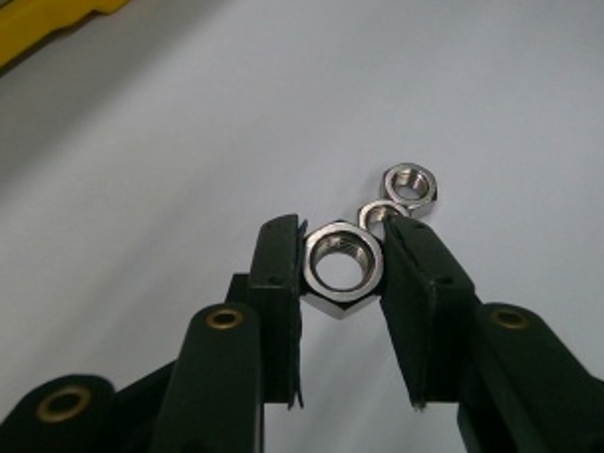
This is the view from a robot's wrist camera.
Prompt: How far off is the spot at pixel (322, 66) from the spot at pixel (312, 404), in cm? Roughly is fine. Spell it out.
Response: sixteen centimetres

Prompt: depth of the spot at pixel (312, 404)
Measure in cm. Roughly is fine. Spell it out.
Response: fourteen centimetres

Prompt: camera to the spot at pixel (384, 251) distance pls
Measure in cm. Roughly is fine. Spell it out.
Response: nine centimetres

